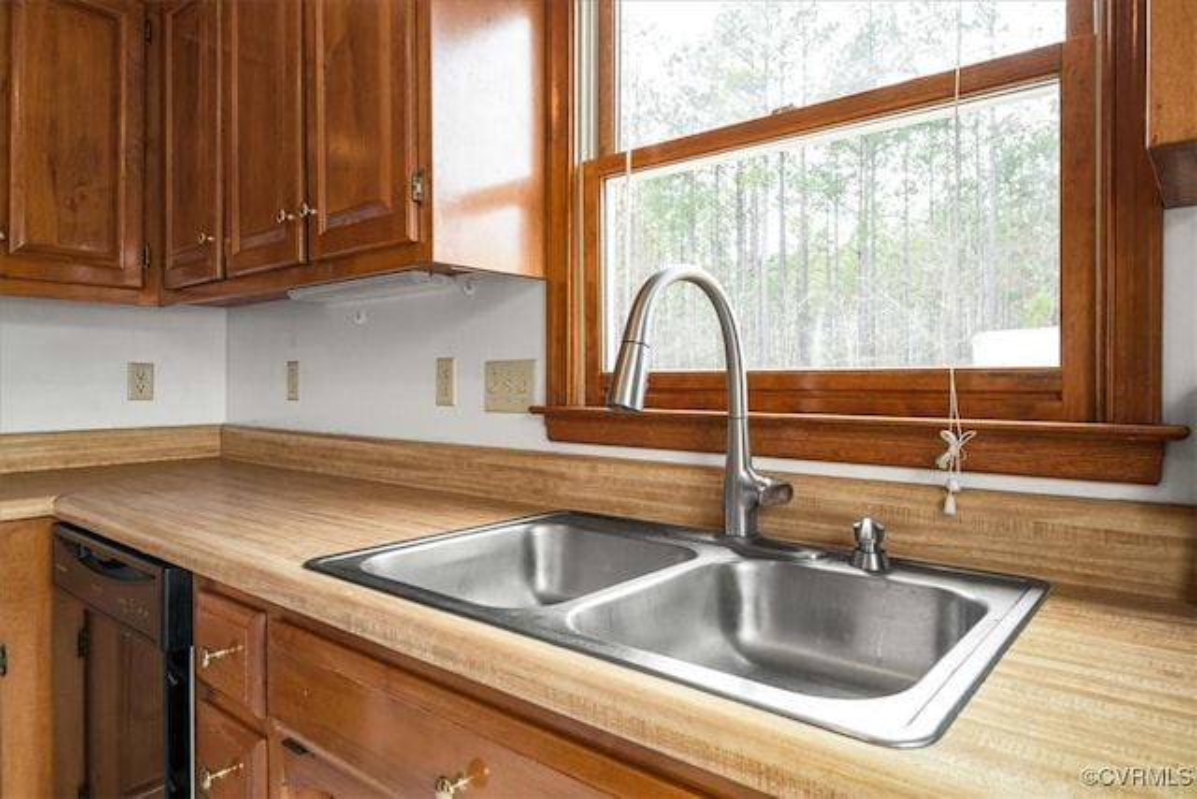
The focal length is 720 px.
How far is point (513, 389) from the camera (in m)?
1.505
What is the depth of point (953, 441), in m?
0.950
